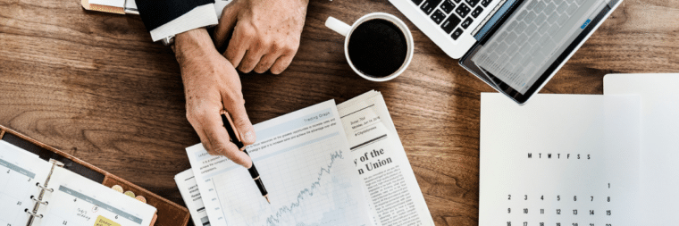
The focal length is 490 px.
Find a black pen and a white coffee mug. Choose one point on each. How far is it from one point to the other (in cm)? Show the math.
Black pen: pixel (242, 146), depth ≈ 62.9 cm
White coffee mug: pixel (359, 21), depth ≈ 61.2 cm
Difference across the image ≈ 21.6 cm
Depth difference = 62.9 − 61.2 = 1.7 cm
Straight-line distance = √(difference across the image² + depth difference²) = √(21.6² + 1.7²) = 21.7 cm
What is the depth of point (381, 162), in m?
0.670
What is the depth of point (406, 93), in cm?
67.2
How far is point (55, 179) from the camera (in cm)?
64.2
